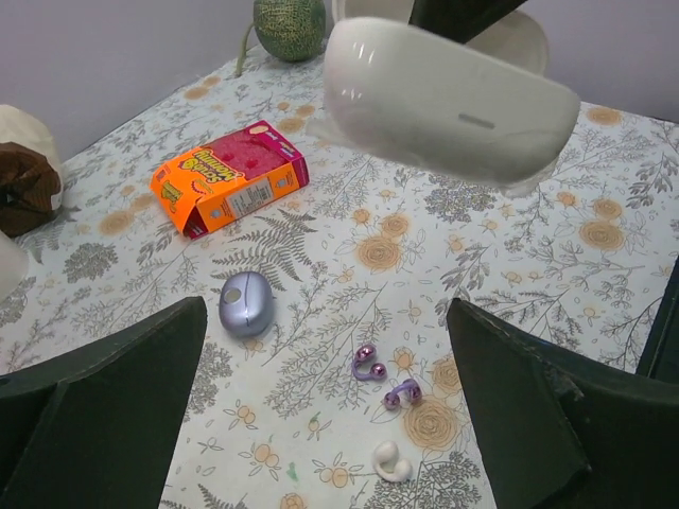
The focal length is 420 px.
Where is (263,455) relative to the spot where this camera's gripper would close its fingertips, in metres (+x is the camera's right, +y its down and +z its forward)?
(-0.049, 0.130, 0.161)

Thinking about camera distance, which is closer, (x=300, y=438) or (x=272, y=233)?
(x=300, y=438)

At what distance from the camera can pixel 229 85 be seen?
0.681 m

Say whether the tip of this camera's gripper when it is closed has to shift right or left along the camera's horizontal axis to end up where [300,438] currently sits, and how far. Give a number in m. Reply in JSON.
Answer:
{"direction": "left", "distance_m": 0.022}

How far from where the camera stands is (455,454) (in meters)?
0.297

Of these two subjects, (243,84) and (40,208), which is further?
(243,84)

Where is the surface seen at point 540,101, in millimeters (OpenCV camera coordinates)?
(48, -36, 95)

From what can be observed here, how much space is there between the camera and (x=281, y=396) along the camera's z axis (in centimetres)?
33.8

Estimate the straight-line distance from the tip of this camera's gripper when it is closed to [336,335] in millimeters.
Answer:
224

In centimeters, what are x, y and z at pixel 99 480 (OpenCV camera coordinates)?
(-4.7, 4.5, 8.3)

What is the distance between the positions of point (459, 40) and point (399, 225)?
0.338 metres

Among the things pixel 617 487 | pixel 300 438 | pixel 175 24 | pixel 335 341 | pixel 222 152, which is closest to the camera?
pixel 617 487

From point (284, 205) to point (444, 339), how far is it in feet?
0.776

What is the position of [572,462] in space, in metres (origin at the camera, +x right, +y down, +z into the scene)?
(0.044, 0.037, 0.074)

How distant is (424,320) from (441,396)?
6.8 centimetres

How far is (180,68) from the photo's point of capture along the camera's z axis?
70.5 cm

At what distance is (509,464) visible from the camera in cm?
10.0

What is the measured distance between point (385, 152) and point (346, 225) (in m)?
0.355

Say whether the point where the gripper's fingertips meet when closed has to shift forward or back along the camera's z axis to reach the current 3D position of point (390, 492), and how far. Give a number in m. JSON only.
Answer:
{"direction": "forward", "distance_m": 0.137}

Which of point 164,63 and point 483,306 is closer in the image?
point 483,306

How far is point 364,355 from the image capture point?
34.0cm

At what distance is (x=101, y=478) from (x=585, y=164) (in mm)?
542

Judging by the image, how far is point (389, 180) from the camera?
1.611 ft

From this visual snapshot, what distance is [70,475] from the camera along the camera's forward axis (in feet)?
0.243

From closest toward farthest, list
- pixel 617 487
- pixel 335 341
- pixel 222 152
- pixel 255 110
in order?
pixel 617 487
pixel 335 341
pixel 222 152
pixel 255 110

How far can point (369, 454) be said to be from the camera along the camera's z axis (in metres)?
0.303

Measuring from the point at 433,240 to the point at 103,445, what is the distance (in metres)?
0.378
